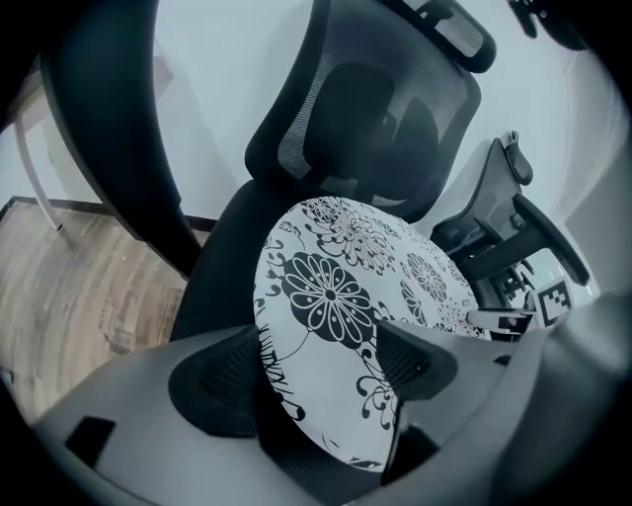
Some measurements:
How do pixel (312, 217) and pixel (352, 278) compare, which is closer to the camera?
Should be pixel (352, 278).
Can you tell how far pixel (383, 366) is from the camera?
Approximately 2.8 inches.
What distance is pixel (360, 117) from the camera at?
8.5 inches or so.
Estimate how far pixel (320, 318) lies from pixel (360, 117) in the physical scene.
I get 12.9 inches.
